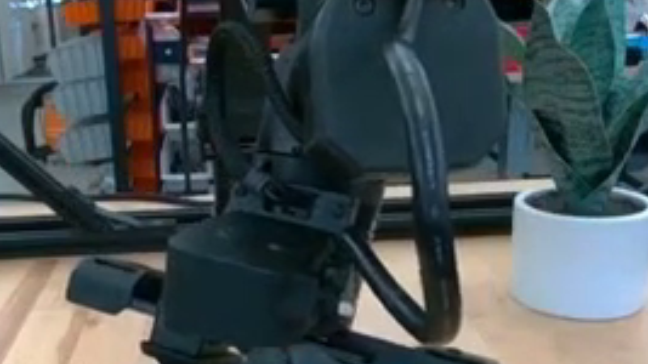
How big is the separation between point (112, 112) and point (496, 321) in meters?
2.16

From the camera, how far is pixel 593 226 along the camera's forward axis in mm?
563

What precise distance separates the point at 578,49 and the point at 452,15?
319 mm

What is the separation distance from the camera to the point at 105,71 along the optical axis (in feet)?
8.31

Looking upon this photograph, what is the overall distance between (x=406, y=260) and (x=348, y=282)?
0.39 metres

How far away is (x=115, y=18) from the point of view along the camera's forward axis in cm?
246.2

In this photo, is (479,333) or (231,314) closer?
(231,314)

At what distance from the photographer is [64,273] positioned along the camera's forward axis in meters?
0.67

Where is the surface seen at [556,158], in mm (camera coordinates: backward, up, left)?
(-584, 15, -158)

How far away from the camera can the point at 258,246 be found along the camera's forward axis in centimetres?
28.0

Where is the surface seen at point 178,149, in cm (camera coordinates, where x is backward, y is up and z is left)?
(-251.5, 10.4, 47.4)

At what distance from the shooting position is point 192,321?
0.27 meters

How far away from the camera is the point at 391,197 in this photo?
0.81 m

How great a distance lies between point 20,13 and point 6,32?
14.9 centimetres

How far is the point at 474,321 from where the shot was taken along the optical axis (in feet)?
1.88

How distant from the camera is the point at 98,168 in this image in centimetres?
269.2

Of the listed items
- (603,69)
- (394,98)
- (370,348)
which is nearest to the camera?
(394,98)

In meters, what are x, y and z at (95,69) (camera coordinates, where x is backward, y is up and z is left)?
(-2.591, 0.377, 0.766)

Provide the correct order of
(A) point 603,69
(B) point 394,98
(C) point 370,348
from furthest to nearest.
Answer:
(A) point 603,69
(C) point 370,348
(B) point 394,98

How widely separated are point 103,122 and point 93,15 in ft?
1.15

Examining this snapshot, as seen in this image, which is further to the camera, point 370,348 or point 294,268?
point 370,348

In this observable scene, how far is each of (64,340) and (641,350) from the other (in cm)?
38.8
